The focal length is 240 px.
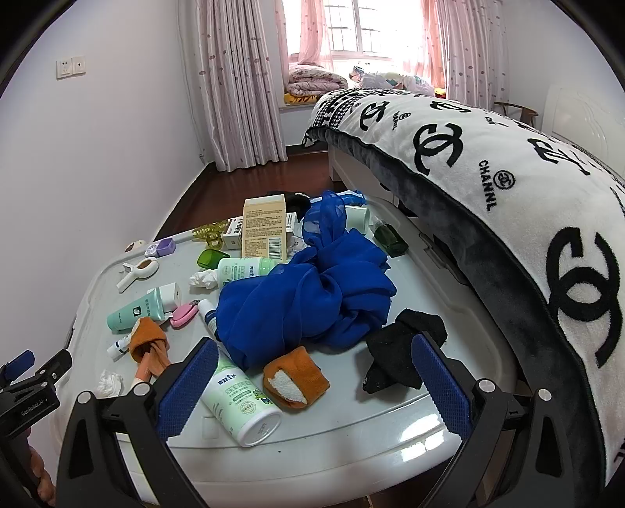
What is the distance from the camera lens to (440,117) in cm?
30.4

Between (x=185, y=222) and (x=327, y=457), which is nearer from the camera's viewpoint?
(x=327, y=457)

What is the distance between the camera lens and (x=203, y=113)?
1407 millimetres

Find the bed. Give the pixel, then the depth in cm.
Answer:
(488, 187), 19.6 cm

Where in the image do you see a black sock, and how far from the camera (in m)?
(402, 347), 0.190 m

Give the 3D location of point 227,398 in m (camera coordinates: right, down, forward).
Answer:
(-0.068, 0.100, 0.160)

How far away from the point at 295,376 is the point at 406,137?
1.271 ft

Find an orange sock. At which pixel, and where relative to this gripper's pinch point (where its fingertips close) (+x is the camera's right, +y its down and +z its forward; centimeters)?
[294,379], offset (-1.7, 4.9, 4.6)

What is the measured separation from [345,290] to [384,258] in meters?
0.068

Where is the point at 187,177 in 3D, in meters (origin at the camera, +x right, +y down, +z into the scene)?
(-0.863, -0.638, 1.385)

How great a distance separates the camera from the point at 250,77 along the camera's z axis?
1256 millimetres

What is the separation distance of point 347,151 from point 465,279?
0.484 meters

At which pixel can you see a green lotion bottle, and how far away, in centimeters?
(242, 398), 16.0 centimeters

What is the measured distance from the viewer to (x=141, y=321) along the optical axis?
0.241m

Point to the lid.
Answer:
(352, 414)

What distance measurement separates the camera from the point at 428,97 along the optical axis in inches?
16.43

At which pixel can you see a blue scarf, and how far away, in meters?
(308, 296), 0.212 meters

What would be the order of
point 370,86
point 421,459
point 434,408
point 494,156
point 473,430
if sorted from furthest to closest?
point 370,86
point 494,156
point 434,408
point 421,459
point 473,430

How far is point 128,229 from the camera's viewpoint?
0.770 m

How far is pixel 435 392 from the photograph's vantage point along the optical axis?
0.079 meters

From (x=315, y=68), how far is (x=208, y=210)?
1395 mm

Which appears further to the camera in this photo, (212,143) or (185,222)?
(212,143)

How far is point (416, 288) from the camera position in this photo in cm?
28.3
